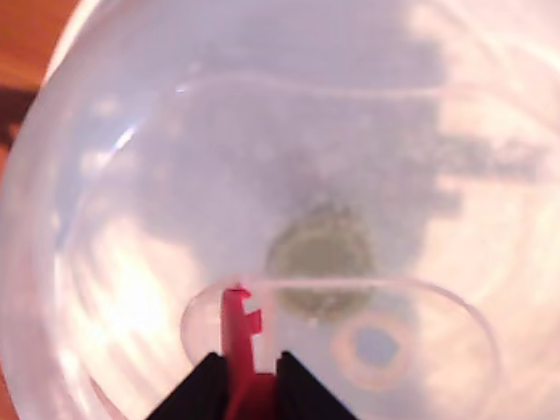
Depth to the surface at <406, 250>, please. Give it in mm. Number only. -> 221
Checking: how far is the surface at <391, 253> from the surface at <406, 250>? Give it in mm. Number only. -> 4
What depth would a depth sensor at the camera report for the surface at <452, 129>? Give it in mm. Number only. -> 210
Has the surface at <84, 135> got more than 91 mm of space between it and the camera? -> Yes.
Depth to the surface at <481, 263>, please. Give it in mm. Number only. -> 219
How far off is the surface at <452, 129> from the surface at <15, 42>? Give it in mm. Number only. -> 142
